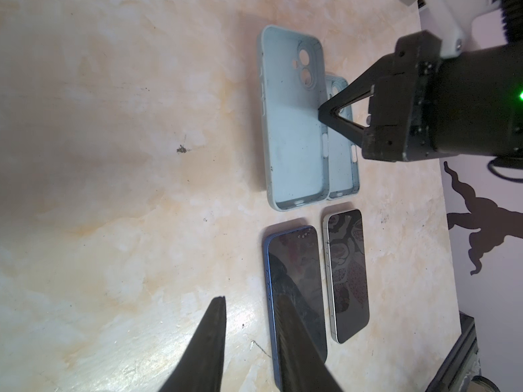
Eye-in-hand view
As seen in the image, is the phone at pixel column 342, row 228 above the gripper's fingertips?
Yes.
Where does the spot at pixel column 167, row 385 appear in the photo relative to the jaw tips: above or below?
The spot at pixel column 167, row 385 appears below the jaw tips in the photo.
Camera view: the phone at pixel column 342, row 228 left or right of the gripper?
I'm going with right.
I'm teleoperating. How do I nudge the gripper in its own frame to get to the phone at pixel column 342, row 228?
The gripper should go 12.1 centimetres to the right, 9.0 centimetres down and 17.0 centimetres forward.
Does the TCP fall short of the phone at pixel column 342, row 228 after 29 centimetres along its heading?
No
